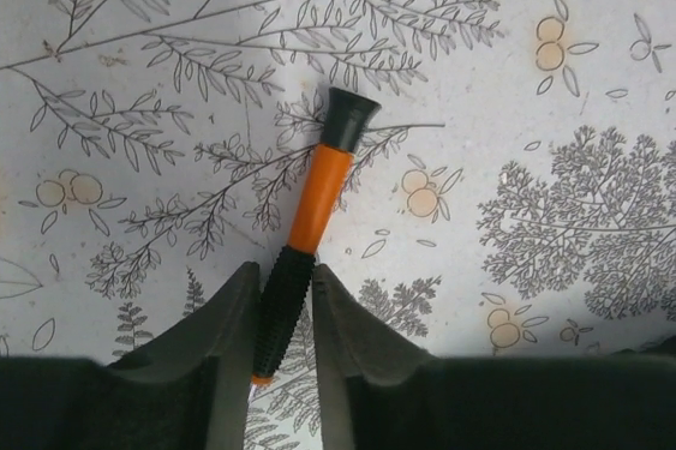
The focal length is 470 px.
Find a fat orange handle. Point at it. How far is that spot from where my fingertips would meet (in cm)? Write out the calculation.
Where the fingertips would meet: at (282, 271), depth ≈ 14.9 cm
Fat orange handle: at (348, 113), depth ≈ 13.5 cm
Forward = object depth − fingertip depth = 13.5 − 14.9 = -1.4 cm
Right of the fingertips ≈ 2.0 cm
Down from the fingertips ≈ -4.7 cm
Distance = √(forward² + right² + down²) = √((-1.4)² + 2.0² + (-4.7)²) = 5.3 cm
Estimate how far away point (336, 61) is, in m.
0.139
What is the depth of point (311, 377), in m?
0.160
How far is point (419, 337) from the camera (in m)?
0.162
